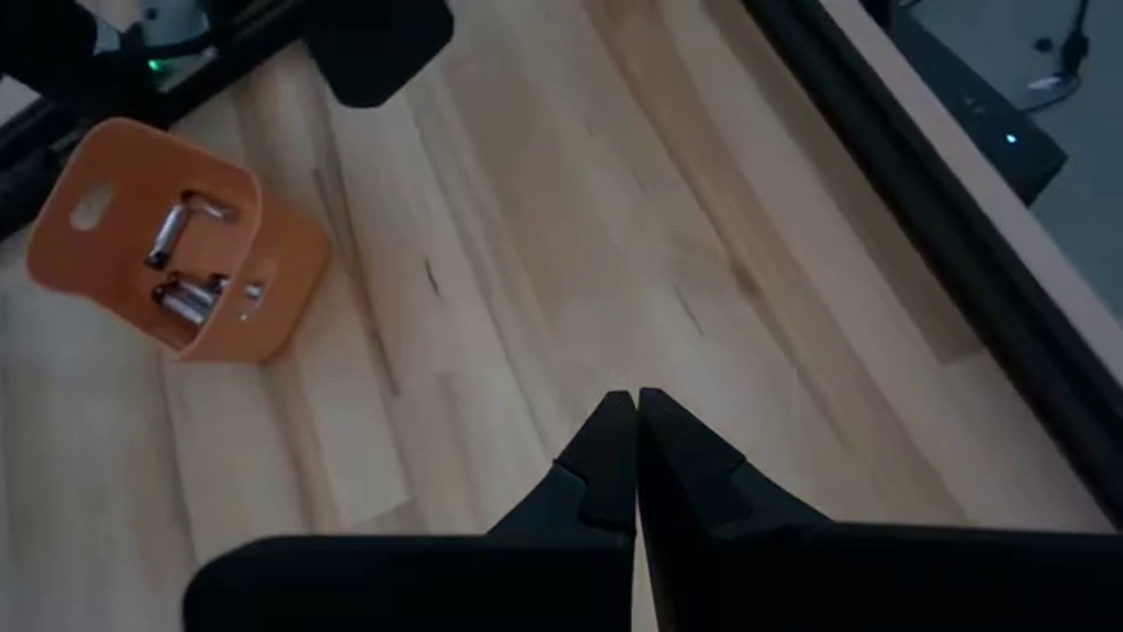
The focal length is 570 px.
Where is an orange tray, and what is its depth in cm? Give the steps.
Pixel: (185, 264)
Edges: (58, 182), (306, 311)
Size in pixels = sqrt((306 - 58)^2 + (311 - 182)^2) = 280 px
Physical size ≈ 16.1 cm
Depth = focal length * physical size / size in pixels = 570 * 16.1 / 280 = 32.8 cm
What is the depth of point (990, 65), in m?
1.06
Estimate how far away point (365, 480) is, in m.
0.29
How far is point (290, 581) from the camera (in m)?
0.04
